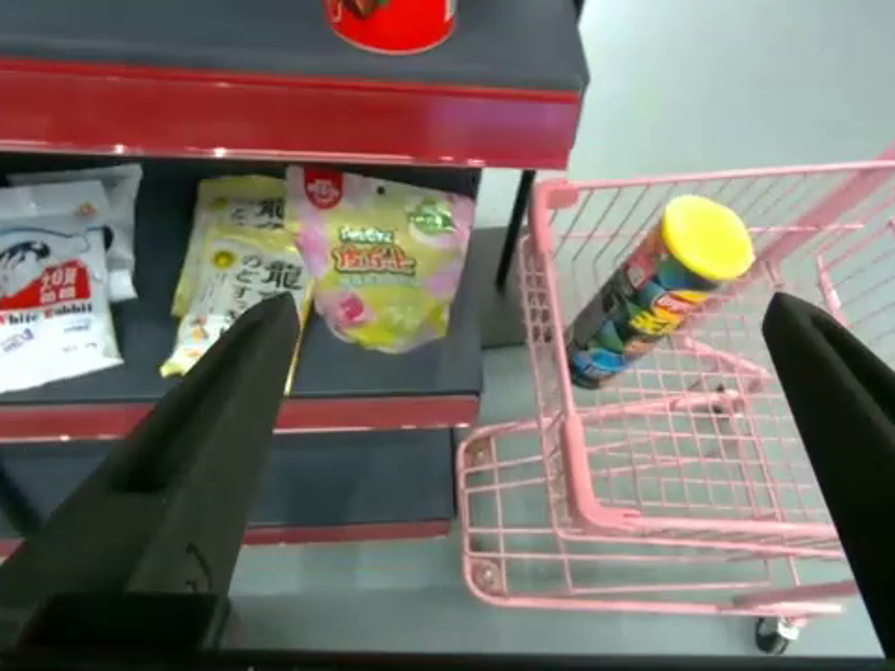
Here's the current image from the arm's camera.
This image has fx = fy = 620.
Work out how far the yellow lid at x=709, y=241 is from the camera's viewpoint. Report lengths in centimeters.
42.7 cm
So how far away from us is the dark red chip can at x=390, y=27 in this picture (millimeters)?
278 mm
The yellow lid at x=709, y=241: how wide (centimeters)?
6.9 cm
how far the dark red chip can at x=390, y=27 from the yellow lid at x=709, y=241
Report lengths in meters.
0.260 m
